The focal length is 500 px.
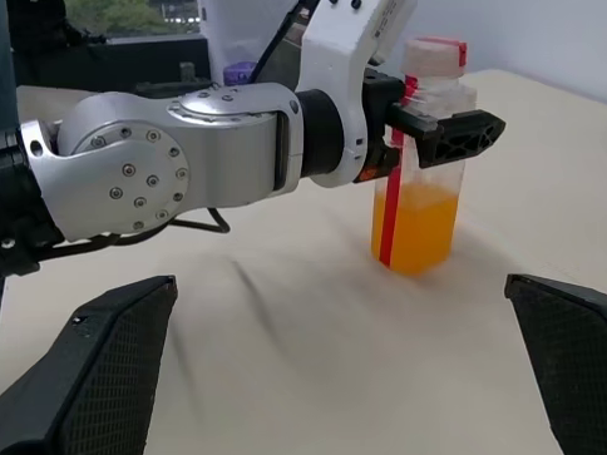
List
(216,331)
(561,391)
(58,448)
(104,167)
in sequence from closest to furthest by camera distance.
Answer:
(58,448) → (561,391) → (104,167) → (216,331)

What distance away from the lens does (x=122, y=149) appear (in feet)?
0.71

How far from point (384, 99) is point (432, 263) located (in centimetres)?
14.6

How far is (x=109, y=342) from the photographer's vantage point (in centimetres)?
6.9

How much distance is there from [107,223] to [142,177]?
2.9 cm

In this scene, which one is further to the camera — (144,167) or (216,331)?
(216,331)

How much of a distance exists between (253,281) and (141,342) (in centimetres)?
28.9

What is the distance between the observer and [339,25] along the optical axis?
267 millimetres

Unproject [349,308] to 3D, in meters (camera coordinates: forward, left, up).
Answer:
(0.344, -0.031, -0.057)

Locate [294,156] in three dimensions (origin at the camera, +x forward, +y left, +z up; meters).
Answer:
(0.263, 0.005, 0.038)

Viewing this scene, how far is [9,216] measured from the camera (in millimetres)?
213

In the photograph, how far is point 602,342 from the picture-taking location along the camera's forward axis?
0.07 meters

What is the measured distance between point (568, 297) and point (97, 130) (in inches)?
7.62

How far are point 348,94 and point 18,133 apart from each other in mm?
163

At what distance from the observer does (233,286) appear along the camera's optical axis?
14.30 inches

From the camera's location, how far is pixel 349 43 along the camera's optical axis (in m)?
0.26

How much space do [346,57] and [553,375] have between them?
0.691 ft

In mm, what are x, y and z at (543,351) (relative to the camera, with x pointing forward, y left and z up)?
(90, -44, -23)

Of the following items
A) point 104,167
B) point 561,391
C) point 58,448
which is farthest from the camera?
point 104,167

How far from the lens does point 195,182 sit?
245 mm

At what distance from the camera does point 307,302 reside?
349 millimetres

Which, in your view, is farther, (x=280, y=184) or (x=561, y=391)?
(x=280, y=184)
